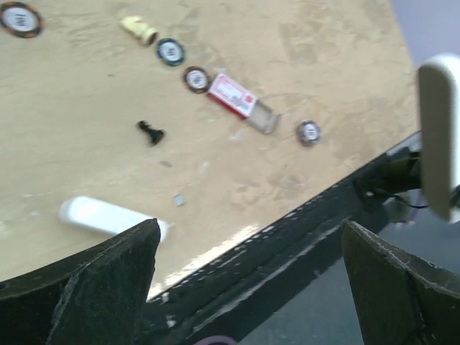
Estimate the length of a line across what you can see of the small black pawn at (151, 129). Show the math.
Physical size ≈ 3.3 cm
Endpoints: (144, 120), (160, 141)
Size in pixels = √((160 − 144)² + (141 − 120)²) = 26 px
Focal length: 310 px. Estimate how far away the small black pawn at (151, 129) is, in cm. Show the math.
Depth = focal length × physical size / size in pixels = 310 × 3.3 / 26 = 39.3 cm
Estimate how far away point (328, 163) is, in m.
0.551
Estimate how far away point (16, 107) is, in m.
0.319
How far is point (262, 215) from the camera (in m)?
0.460
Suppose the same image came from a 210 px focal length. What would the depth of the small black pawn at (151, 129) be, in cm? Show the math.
Depth = focal length × physical size / size in pixels = 210 × 3.3 / 26 = 26.7 cm
